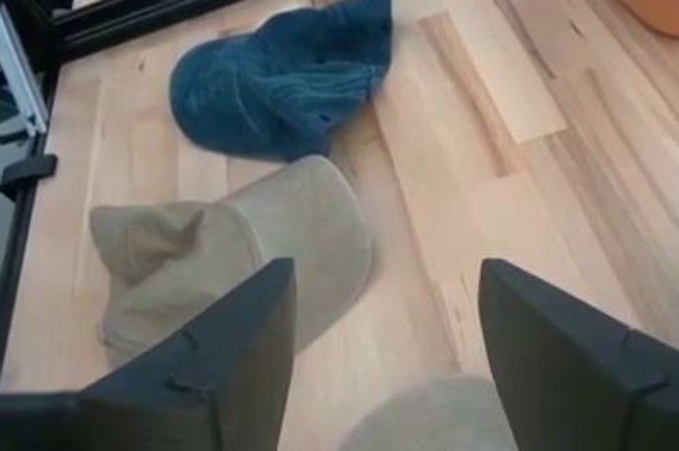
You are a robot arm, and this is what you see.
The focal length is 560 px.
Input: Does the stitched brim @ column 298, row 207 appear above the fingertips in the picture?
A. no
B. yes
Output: B
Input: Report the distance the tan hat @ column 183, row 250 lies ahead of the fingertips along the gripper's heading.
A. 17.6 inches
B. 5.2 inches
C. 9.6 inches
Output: C
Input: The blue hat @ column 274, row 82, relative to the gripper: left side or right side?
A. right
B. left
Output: B
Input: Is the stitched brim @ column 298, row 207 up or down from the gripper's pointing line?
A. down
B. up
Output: A
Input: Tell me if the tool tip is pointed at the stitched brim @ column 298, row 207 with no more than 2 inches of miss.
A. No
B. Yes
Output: A
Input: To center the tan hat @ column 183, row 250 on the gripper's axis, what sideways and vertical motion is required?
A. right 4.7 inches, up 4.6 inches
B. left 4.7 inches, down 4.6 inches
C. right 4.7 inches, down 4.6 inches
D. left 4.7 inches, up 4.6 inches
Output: B
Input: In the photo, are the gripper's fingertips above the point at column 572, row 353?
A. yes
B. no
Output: A
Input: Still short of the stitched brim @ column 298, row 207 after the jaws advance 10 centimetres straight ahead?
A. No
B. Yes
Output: B
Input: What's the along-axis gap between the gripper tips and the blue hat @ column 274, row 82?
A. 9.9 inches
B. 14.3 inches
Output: B
